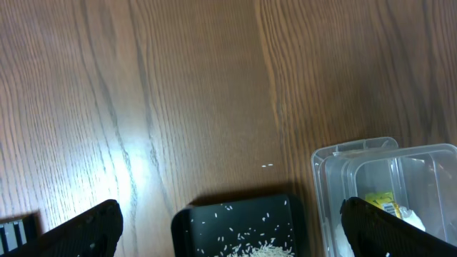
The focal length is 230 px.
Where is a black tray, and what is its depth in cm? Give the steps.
Position in the image: (241, 214)
Edge pixels: (171, 225), (305, 225)
Size in pixels = 305 - 171 = 134 px
Actual size ≈ 20.7 cm
Distance from the camera = focal length · actual size / size in pixels = 230 · 20.7 / 134 = 35.5 cm
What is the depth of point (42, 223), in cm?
34.8
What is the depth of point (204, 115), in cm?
36.2
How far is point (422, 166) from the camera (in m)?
0.370
